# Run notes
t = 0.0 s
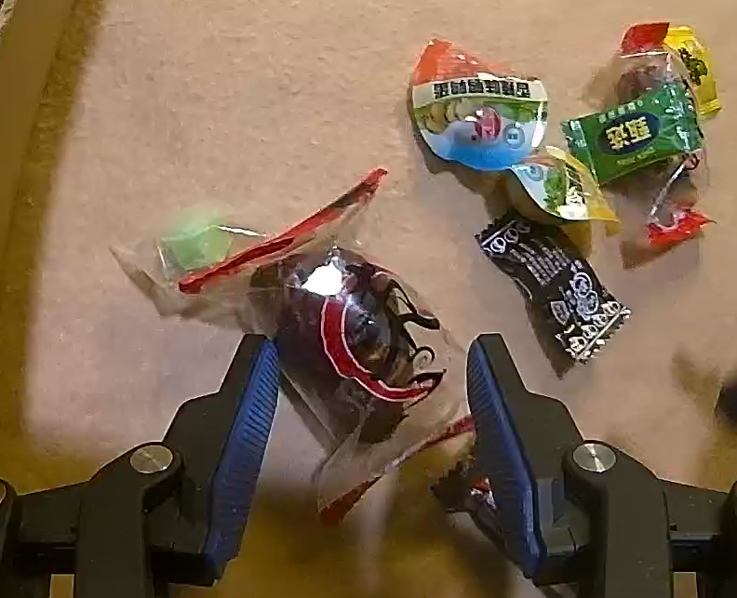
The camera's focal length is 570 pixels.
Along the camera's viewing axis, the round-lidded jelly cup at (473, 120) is 15 cm out.
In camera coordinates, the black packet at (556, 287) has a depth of 16 cm.
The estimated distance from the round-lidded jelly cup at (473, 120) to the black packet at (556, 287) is 5 cm.
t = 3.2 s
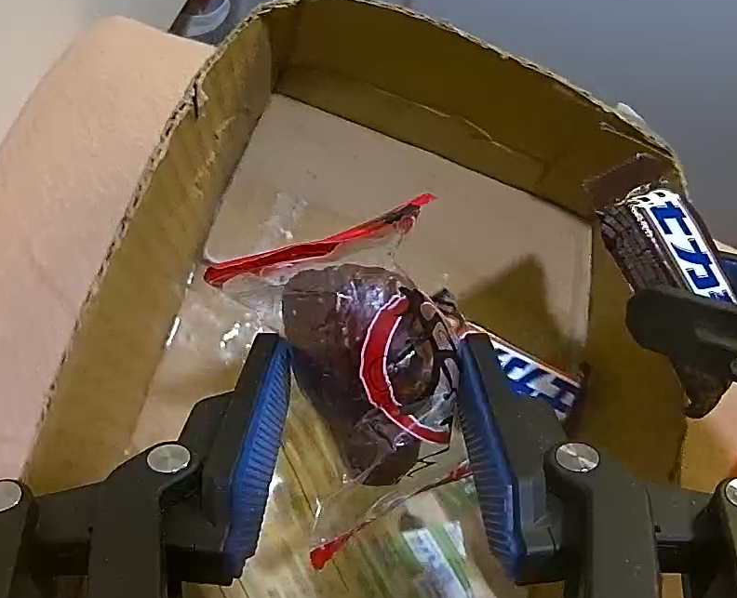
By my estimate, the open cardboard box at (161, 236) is 15 cm from the camera.
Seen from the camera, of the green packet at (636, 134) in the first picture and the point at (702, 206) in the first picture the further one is the point at (702, 206) in the first picture.
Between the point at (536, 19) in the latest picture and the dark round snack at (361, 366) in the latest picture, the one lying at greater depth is the point at (536, 19) in the latest picture.
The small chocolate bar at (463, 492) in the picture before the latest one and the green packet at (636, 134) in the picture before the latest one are 12 cm apart.
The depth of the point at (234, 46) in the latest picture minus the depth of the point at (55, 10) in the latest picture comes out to -4 cm.
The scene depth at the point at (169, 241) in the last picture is 16 cm.
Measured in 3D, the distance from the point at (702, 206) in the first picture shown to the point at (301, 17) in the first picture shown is 17 cm.
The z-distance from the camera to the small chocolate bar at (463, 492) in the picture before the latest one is 15 cm.
